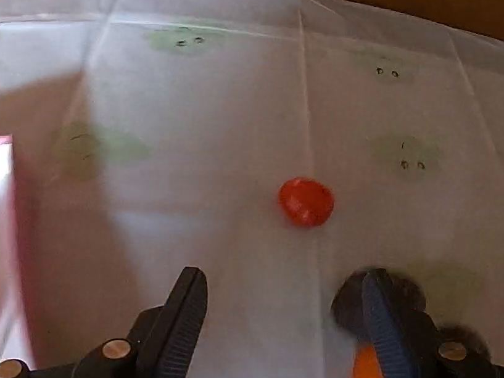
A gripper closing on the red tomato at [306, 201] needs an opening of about 0.030 metres.
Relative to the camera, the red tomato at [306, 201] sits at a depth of 0.199 metres.
